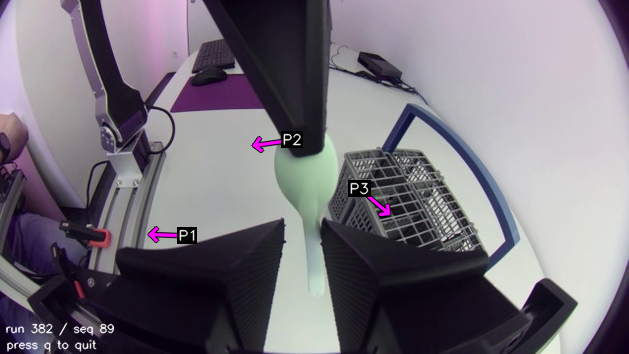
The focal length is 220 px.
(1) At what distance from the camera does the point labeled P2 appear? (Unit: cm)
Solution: 46.5 cm
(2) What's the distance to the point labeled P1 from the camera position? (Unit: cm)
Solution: 28.1 cm
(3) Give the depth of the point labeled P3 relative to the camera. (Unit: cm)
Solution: 24.5 cm
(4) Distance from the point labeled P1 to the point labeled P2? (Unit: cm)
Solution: 27.7 cm
